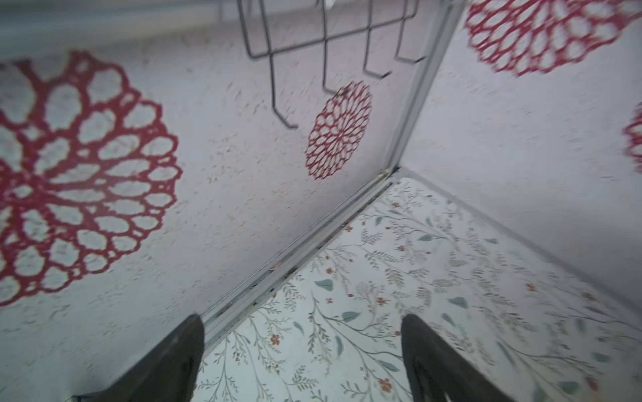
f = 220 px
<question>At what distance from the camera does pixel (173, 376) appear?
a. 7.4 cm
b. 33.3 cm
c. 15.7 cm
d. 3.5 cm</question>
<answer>a. 7.4 cm</answer>
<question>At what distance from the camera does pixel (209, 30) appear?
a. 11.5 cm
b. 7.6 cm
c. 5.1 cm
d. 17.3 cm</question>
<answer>d. 17.3 cm</answer>
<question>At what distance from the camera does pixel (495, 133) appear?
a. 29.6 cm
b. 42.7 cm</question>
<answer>b. 42.7 cm</answer>
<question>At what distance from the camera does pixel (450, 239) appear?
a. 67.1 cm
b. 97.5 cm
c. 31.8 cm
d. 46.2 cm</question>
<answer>d. 46.2 cm</answer>
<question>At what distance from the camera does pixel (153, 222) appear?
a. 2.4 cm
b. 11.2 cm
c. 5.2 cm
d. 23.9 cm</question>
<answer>d. 23.9 cm</answer>
